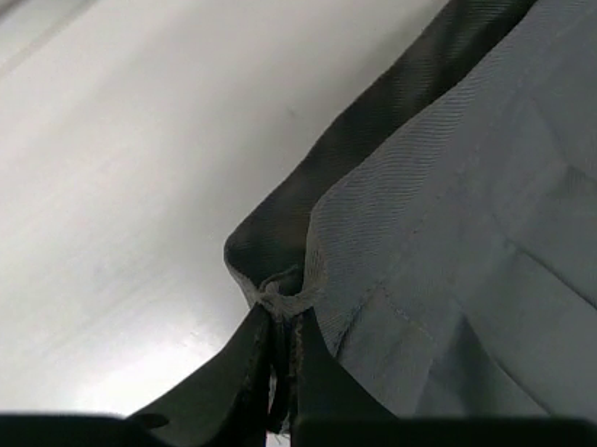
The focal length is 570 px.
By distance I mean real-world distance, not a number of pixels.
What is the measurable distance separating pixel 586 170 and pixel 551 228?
35 mm

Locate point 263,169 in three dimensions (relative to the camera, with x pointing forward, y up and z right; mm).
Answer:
(293, 28, -18)

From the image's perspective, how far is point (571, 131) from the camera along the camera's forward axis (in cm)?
27.2

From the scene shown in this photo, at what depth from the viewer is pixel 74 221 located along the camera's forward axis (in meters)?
0.287

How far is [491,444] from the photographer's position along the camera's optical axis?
1.27 inches

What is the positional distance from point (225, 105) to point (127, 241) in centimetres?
8.5

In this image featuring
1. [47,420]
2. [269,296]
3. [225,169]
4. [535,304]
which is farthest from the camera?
[225,169]

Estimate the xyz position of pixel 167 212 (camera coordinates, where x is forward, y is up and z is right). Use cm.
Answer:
(28.9, 0.5, -6.6)

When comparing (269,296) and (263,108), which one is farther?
(263,108)

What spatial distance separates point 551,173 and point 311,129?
12.0 centimetres

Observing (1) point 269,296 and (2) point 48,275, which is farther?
(2) point 48,275

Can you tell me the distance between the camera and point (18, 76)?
28.7cm

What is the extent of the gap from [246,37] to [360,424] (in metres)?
0.283

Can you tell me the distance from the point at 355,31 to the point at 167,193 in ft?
0.417

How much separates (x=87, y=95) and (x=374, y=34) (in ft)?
0.487

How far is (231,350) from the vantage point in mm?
104

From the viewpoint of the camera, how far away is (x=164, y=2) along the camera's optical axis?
29.2 cm

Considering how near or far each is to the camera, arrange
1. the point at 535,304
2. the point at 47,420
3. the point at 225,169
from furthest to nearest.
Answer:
the point at 225,169, the point at 535,304, the point at 47,420

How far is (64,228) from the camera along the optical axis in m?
0.286

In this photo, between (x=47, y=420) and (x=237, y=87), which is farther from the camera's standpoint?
(x=237, y=87)

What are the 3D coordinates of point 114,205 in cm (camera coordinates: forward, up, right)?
(28.8, 0.9, -9.2)

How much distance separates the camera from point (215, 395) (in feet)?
0.278

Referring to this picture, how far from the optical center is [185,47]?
29.2 cm
